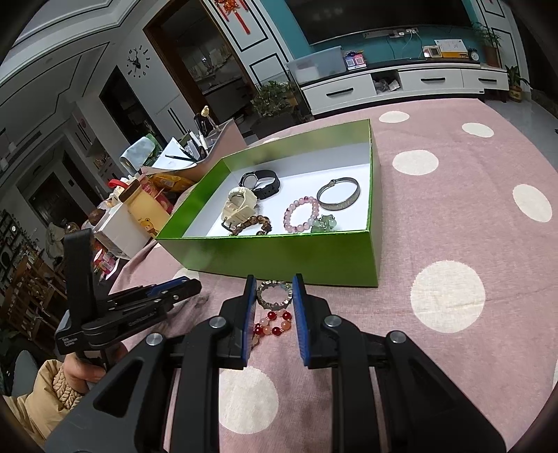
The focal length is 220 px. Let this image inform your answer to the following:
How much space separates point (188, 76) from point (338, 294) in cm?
299.6

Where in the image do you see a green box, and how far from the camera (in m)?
(279, 254), 0.178 m

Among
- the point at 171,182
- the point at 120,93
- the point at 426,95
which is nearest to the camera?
the point at 171,182

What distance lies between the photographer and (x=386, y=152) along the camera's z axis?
299 mm

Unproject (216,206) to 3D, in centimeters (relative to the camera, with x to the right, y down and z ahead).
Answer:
(-10.6, -3.6, 37.3)

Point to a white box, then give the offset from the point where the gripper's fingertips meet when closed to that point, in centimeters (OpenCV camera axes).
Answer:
[120,230], offset (-37.1, -2.7, 28.4)

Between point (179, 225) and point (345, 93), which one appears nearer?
point (179, 225)

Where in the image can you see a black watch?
(263, 183)

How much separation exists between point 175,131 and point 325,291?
312.8 cm

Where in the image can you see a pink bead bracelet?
(302,214)

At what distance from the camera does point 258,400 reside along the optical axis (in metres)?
0.14

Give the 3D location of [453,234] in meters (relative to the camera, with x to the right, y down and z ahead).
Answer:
(0.175, 0.008, 0.158)

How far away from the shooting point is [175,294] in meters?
0.20

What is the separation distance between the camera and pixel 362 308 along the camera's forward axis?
0.16 meters

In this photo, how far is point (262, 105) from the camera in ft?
5.91

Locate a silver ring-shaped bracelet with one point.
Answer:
(274,294)

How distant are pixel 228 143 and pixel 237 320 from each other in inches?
21.29

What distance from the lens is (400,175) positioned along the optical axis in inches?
9.81

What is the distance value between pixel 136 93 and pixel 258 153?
3219mm

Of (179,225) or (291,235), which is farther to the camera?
(179,225)

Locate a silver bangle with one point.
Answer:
(338, 193)

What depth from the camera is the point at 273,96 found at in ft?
5.65

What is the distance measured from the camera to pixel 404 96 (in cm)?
126.7
